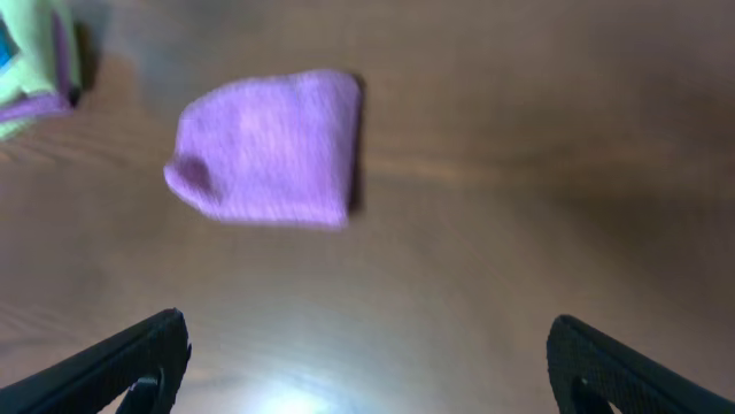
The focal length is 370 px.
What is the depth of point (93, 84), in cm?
45.0
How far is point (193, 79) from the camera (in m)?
0.411
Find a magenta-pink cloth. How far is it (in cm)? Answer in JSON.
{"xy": [258, 168], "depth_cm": 31.6}
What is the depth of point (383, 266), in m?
0.301
